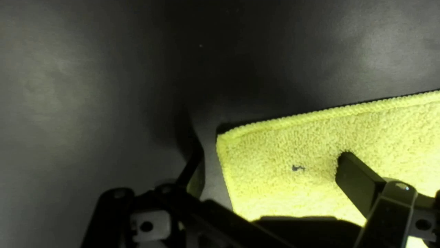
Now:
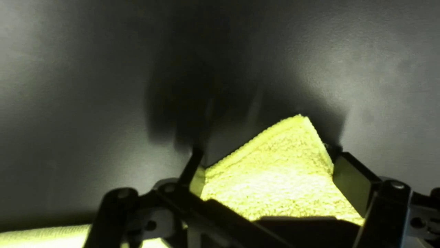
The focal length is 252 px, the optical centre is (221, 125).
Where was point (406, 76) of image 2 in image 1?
out of view
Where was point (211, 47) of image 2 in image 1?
out of view
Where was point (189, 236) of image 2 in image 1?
on the gripper
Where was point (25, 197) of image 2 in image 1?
out of view
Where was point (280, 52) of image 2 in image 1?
out of view
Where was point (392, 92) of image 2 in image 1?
out of view
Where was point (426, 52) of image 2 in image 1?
out of view
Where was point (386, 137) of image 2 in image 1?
out of view
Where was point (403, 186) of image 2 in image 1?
on the gripper
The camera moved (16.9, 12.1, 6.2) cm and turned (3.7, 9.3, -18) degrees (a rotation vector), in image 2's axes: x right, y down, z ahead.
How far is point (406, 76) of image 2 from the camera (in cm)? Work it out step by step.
In image 1: out of view, so can't triangulate
Depth by eye ≈ 14.5 cm
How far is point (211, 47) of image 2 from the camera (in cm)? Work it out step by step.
In image 1: out of view, so can't triangulate
Depth by eye ≈ 13.0 cm
